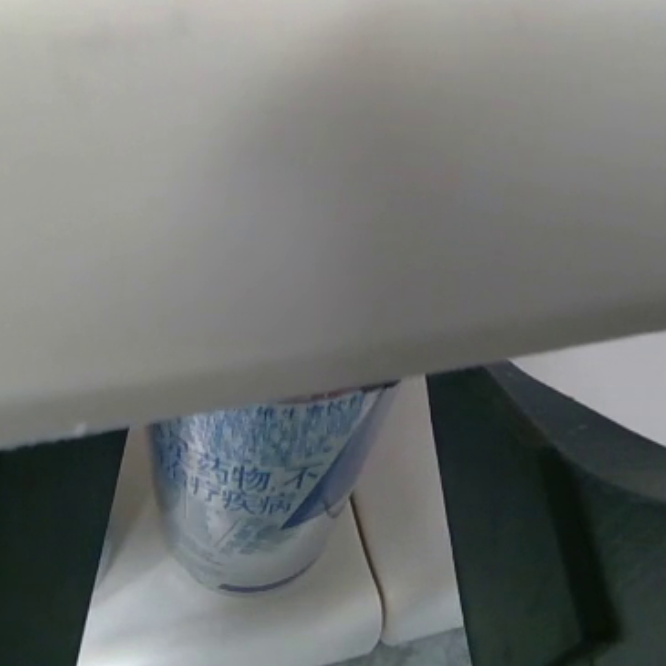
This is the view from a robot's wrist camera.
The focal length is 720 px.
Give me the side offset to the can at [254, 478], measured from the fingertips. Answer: Left: 4 mm.
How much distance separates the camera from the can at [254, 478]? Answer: Approximately 128 mm.
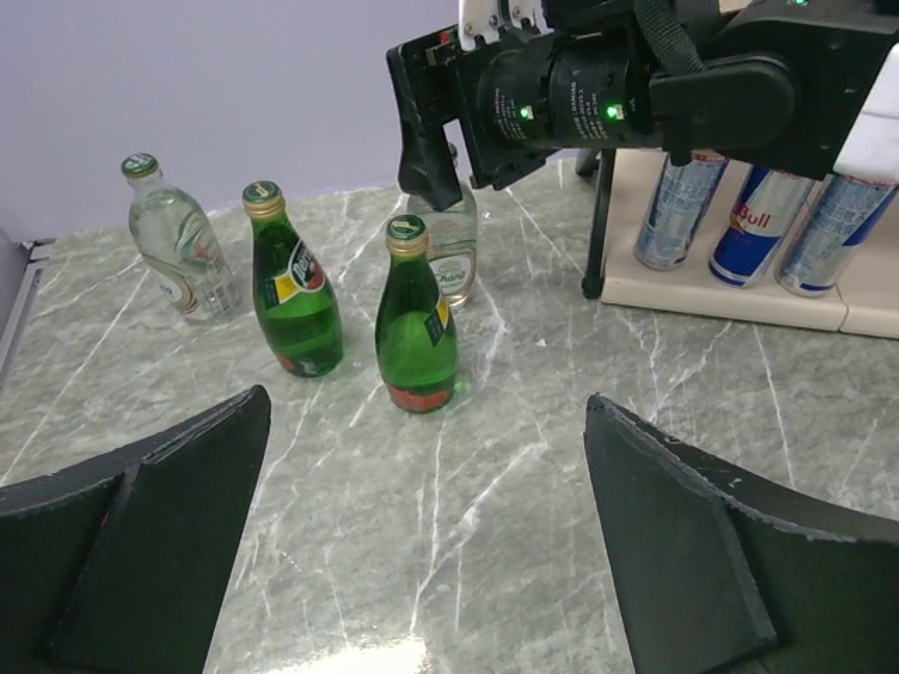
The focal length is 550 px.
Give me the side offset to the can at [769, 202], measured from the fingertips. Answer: Right: 279 mm.
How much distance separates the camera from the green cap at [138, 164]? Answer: Approximately 435 mm.
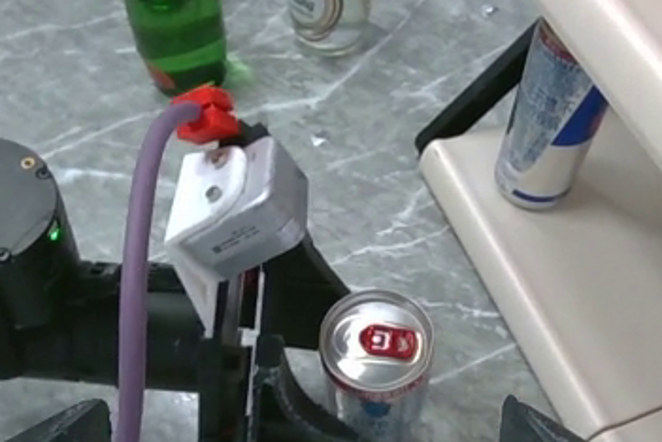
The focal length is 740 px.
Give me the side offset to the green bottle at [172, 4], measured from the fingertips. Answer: Left: 104 mm.
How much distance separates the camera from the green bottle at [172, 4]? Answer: Approximately 504 mm.
